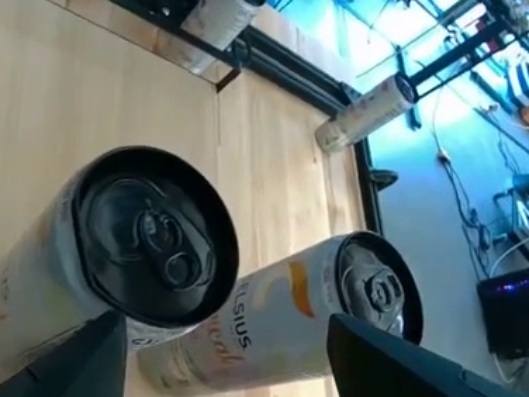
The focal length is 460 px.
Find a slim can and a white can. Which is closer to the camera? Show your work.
Slim can: pixel (255, 347), depth: about 20.3 cm
White can: pixel (211, 31), depth: about 52.7 cm
Depths: 20.3 < 52.7
Answer: slim can
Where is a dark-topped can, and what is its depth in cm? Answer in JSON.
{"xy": [127, 249], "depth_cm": 12.1}
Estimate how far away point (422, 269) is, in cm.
263.3
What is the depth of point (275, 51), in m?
0.76
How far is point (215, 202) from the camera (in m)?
0.14
